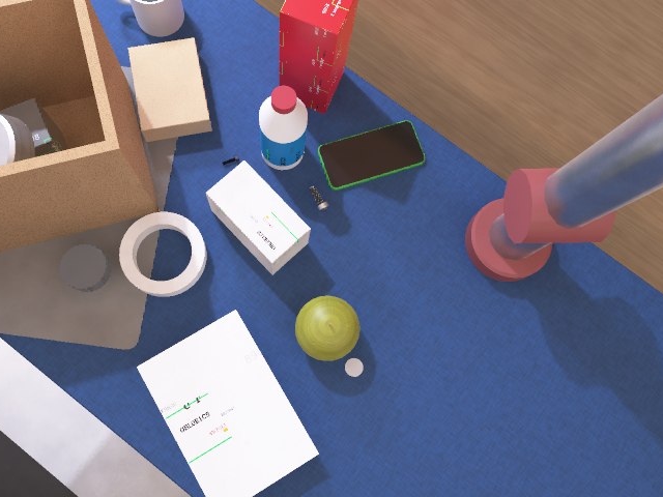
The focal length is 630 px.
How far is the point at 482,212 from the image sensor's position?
2.762 ft

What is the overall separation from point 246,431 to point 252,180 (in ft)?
1.005

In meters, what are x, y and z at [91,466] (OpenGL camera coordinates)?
(-0.595, -0.540, -1.537)

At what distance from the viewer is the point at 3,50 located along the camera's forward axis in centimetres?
71.8

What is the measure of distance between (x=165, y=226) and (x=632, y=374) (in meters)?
0.647

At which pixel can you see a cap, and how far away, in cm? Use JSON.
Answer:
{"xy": [85, 267], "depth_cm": 78.7}

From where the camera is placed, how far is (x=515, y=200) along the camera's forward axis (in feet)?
2.325

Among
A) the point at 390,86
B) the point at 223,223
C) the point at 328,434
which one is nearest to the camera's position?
the point at 328,434

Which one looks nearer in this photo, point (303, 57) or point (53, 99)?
point (303, 57)

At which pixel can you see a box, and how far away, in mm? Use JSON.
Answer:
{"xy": [258, 216], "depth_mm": 772}

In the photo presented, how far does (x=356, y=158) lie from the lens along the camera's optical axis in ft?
2.867

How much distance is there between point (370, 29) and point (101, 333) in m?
0.620

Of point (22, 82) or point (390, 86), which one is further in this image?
point (390, 86)

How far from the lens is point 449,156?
0.895 meters

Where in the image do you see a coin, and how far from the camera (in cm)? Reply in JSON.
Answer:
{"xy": [353, 367], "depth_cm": 81.2}

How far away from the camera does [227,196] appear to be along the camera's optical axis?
77.5 centimetres

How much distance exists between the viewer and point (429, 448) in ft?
2.619

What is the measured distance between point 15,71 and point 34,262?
0.790ft

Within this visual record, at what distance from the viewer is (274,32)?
36.17 inches

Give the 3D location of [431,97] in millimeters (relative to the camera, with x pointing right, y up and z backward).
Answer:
(167, 252, -1057)
